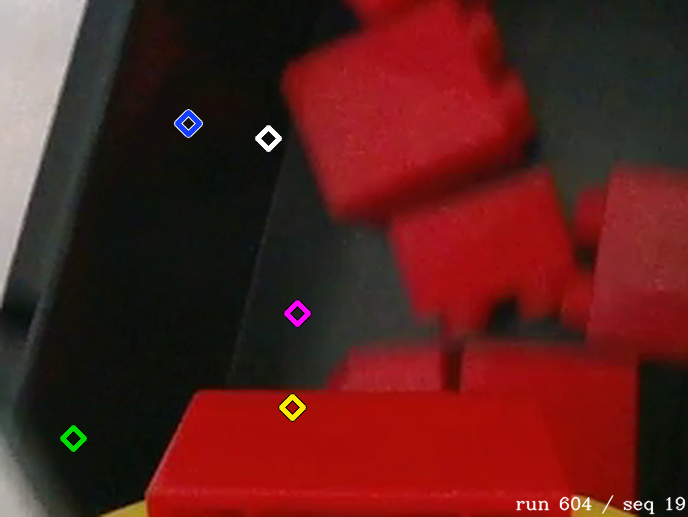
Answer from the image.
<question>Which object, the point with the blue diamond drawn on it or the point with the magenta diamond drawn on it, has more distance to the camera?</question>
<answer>the point with the magenta diamond drawn on it</answer>
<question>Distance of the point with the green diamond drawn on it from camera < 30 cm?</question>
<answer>yes</answer>
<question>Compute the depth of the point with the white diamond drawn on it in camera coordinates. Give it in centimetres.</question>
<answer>about 21.4 cm</answer>
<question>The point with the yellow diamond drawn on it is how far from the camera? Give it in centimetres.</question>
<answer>about 8.3 cm</answer>
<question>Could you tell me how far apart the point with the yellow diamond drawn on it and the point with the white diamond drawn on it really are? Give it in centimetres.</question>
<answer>about 13.7 cm</answer>
